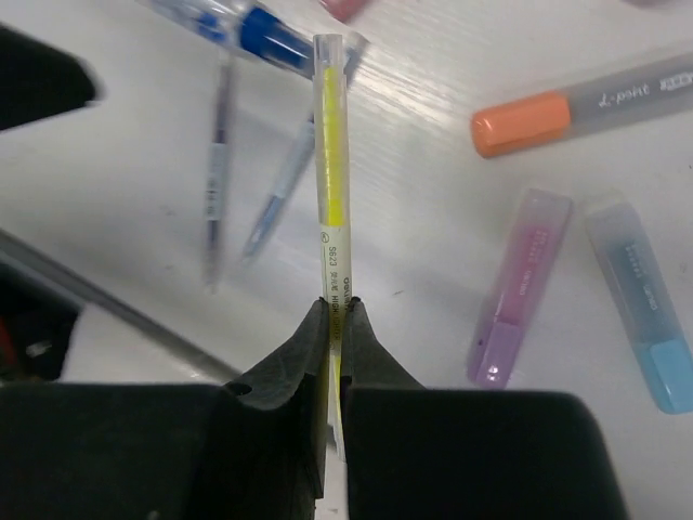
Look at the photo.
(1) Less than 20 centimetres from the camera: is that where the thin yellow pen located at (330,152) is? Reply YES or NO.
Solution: YES
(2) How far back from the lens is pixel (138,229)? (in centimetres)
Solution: 29.4
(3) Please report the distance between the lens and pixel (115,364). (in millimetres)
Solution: 321
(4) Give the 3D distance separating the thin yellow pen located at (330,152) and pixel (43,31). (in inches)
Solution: 10.7
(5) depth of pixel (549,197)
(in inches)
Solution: 8.8
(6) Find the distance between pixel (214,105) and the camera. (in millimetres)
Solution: 259
